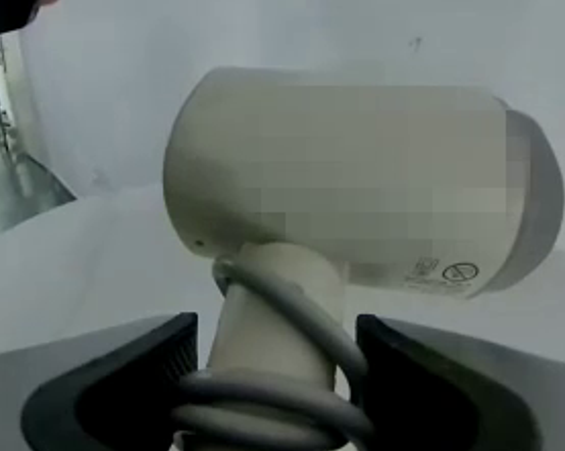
Input: How do the surface at 1,168 and the surface at 321,370 compare, which is closer to the camera?
Output: The surface at 321,370.
Input: How do the surface at 545,129 and the surface at 239,56 compare, which is closer to the camera?
Output: The surface at 545,129.
Input: How do the surface at 321,13 and the surface at 249,39 compare, which is closer to the camera?
Output: The surface at 321,13.
Input: the depth at the surface at 109,117?
Output: 0.889 m.
